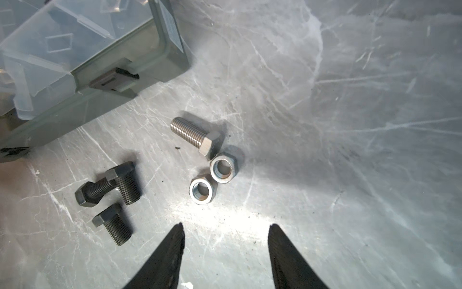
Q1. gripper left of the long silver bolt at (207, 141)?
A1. No.

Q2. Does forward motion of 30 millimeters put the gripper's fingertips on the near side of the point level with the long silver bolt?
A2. Yes.

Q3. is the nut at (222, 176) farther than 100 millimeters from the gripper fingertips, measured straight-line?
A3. No.

